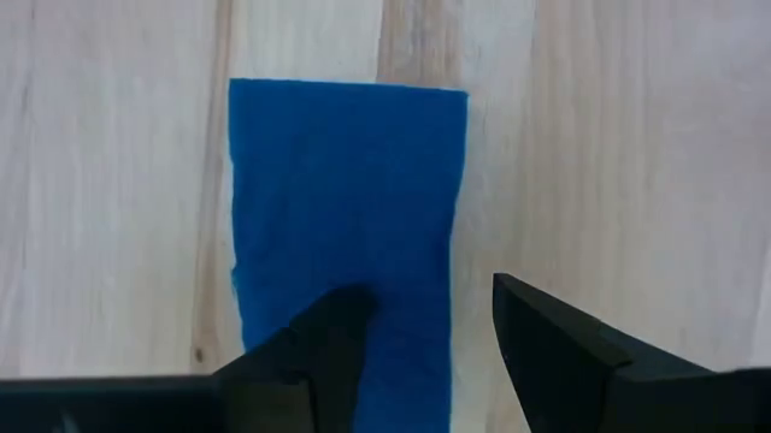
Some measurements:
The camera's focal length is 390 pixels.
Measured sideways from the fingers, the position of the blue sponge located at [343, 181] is 23 mm left.
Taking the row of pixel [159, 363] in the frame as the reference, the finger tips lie above it.
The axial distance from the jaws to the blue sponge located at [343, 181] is 9 mm.
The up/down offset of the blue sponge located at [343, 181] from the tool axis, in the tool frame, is 29 mm up.
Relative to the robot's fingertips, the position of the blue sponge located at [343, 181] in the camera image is higher.
